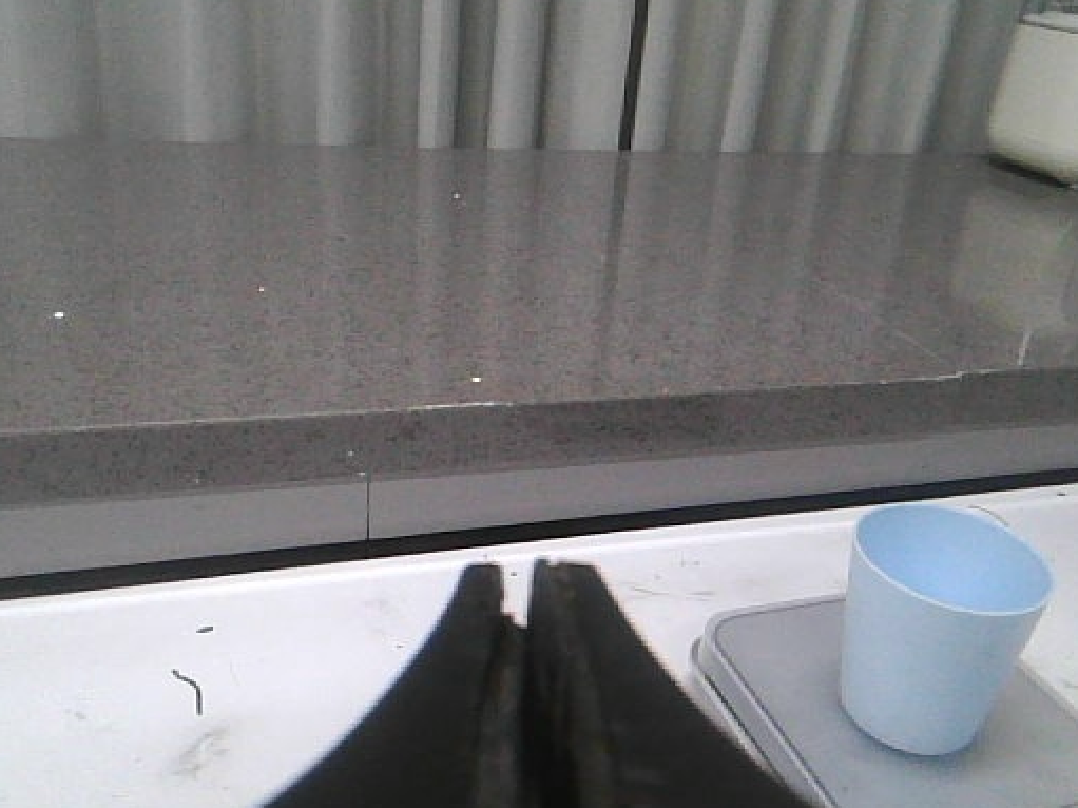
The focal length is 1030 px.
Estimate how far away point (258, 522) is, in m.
0.571
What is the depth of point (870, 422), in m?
0.654
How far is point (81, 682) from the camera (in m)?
0.490
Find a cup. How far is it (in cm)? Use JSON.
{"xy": [958, 617], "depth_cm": 38.3}
